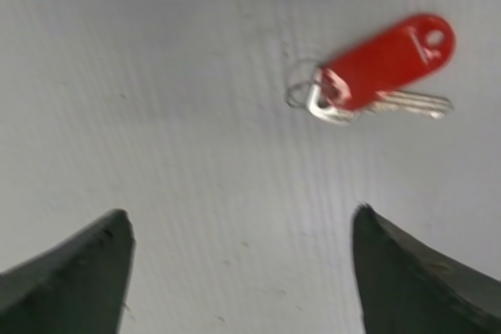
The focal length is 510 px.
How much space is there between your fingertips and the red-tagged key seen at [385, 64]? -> About 7.4 cm from the red-tagged key seen at [385, 64].
